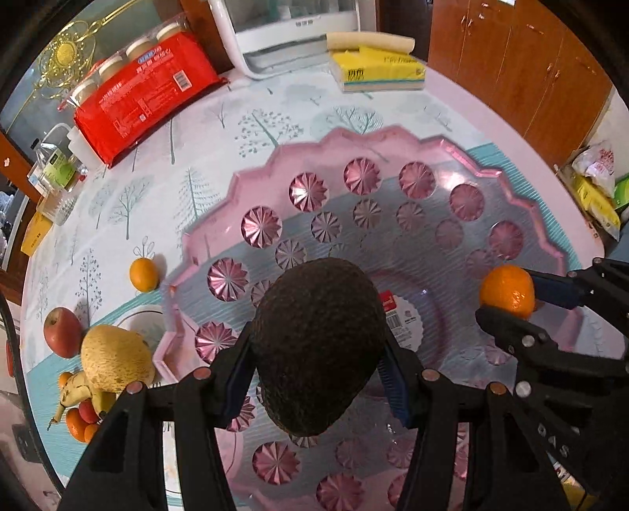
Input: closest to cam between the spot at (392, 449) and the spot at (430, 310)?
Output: The spot at (392, 449)
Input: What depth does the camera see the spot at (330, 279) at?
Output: About 8.9 cm
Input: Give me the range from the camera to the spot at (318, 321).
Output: About 8.2 cm
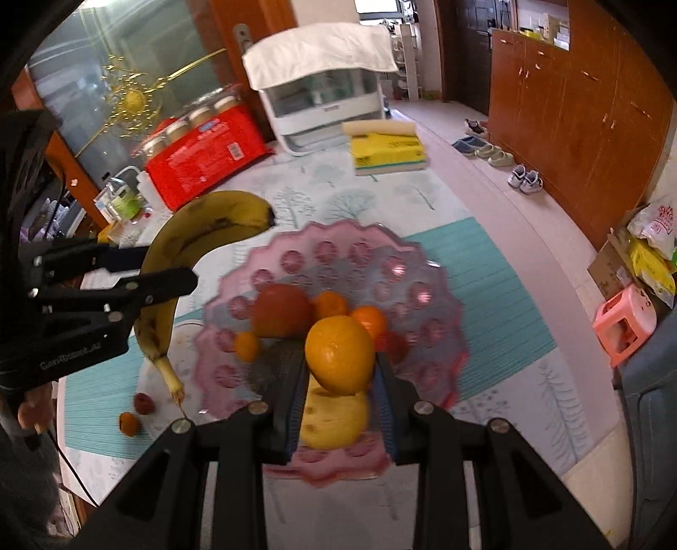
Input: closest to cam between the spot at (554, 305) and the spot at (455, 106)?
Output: The spot at (554, 305)
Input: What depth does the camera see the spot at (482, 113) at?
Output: About 202.2 cm
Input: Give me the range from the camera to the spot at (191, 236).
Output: About 12.5 cm
